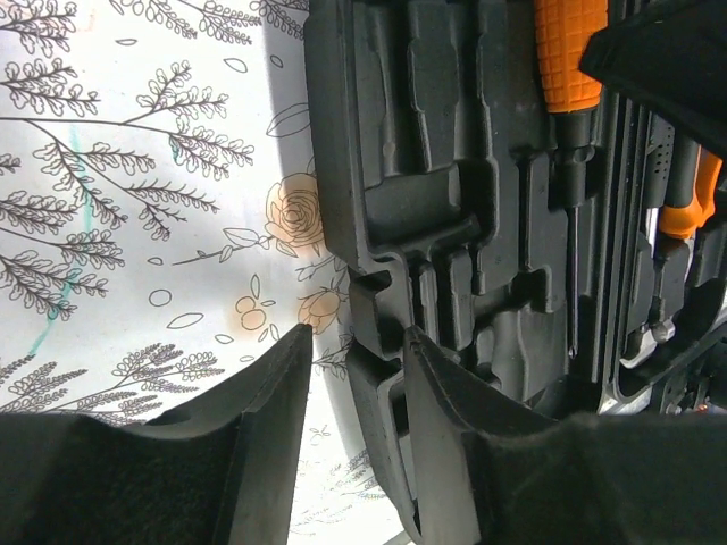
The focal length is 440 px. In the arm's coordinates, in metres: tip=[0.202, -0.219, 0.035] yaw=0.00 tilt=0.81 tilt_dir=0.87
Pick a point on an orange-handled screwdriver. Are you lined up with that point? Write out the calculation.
Orange-handled screwdriver: at (566, 23)
Going straight down, the gripper lands at: (318, 311)
Offset right in the picture ≈ 0.093 m
Offset up in the picture ≈ 0.106 m
Picture right, in the arm's axes = (cos(yaw), sin(yaw)) = (cos(0.00), sin(0.00)) = (1.000, 0.000)
Picture up, in the arm's axes = (-sin(yaw), cos(yaw)) = (0.000, 1.000)
Move = offset right * picture right + offset up * picture up = 0.093 * (1.000, 0.000) + 0.106 * (0.000, 1.000) = (0.093, 0.106) m
Target = tip + move = (0.202, -0.219) + (0.093, 0.106) = (0.295, -0.113) m
Distance to move = sqrt(0.093^2 + 0.106^2) = 0.141 m
Lined up (within 0.02 m)? 0.141 >= 0.02, so no
